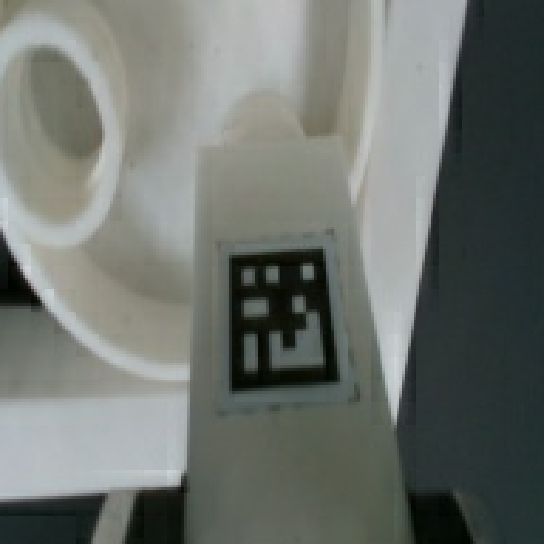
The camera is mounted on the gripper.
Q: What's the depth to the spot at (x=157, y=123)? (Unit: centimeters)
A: Approximately 13.4 centimeters.
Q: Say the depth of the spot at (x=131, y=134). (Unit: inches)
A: Maybe 5.3 inches.
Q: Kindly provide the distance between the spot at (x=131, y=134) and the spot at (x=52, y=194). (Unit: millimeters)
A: 25 millimeters
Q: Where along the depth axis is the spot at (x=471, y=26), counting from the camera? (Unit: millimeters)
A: Somewhere near 149 millimeters.
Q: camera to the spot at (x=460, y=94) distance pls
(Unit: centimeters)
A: It's roughly 15.5 centimeters from the lens.
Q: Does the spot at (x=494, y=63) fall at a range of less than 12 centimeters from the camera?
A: no
